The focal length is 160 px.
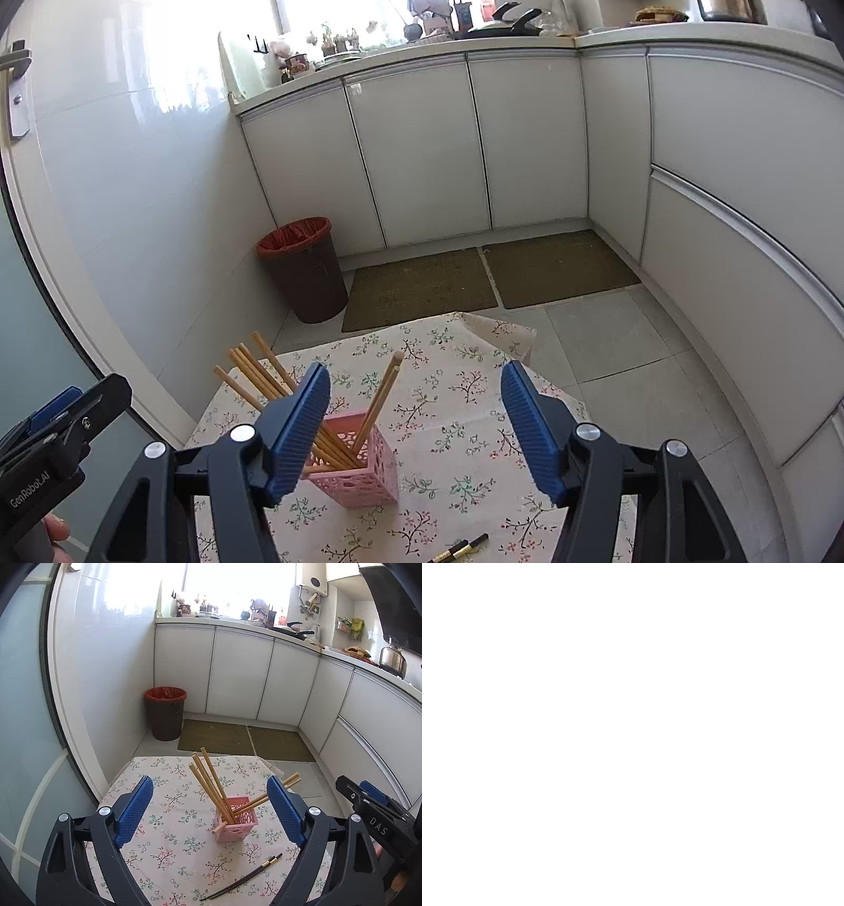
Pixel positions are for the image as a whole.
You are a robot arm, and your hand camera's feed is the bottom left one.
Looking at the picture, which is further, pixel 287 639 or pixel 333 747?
pixel 287 639

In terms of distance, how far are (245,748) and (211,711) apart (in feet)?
1.246

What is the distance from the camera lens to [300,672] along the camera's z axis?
1006mm

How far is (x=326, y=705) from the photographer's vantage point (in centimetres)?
89.7

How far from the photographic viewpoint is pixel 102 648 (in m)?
0.438

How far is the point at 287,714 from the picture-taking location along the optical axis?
47.63 inches

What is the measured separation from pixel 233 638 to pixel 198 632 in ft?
0.729

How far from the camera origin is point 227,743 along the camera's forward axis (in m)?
1.095

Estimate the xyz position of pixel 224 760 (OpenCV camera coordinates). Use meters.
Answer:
(0.048, 0.083, 0.548)

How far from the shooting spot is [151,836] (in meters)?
0.313

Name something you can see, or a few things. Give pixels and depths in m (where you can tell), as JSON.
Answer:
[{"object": "pink perforated holder", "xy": [240, 817], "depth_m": 0.342}, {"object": "glass door", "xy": [24, 721]}, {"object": "floral tablecloth", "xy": [171, 848], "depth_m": 0.297}, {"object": "red liner", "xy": [166, 693], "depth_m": 1.058}]

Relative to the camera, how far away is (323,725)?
916 millimetres

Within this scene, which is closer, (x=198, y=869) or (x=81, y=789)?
(x=198, y=869)

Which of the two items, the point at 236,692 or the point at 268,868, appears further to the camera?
the point at 236,692

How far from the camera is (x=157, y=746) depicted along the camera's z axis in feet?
3.247

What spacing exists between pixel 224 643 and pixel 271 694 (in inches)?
19.89

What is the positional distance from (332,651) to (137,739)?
140.6 centimetres

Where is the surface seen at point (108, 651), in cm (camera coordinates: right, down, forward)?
(-40.1, -32.8, 48.4)
